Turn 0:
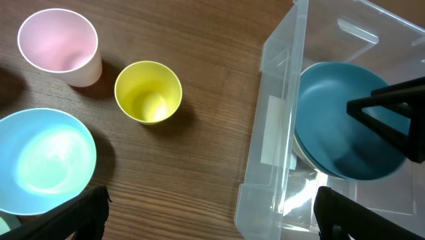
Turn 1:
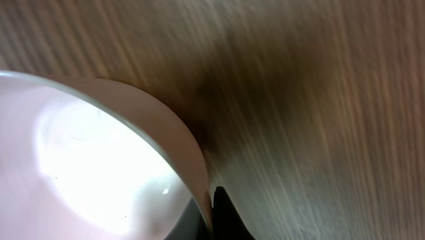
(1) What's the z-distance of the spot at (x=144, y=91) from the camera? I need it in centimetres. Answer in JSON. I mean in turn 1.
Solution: {"answer_cm": 10.4}
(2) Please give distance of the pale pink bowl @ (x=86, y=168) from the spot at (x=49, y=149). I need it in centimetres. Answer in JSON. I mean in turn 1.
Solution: {"answer_cm": 2.2}
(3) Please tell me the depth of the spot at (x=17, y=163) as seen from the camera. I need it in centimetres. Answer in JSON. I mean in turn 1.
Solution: {"answer_cm": 11.0}
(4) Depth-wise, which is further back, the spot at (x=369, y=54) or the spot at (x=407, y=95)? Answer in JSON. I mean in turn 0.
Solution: {"answer": "spot at (x=369, y=54)"}
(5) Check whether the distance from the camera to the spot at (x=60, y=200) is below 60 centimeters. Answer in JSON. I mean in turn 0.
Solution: {"answer": true}
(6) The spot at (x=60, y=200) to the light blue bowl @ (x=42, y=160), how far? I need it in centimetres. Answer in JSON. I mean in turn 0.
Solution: {"answer_cm": 5.8}
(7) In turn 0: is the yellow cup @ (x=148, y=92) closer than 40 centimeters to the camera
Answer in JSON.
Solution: {"answer": true}
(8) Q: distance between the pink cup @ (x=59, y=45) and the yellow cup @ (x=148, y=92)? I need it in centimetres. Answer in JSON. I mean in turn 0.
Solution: {"answer_cm": 12.8}
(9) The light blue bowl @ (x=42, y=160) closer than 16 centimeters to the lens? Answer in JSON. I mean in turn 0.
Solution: {"answer": false}
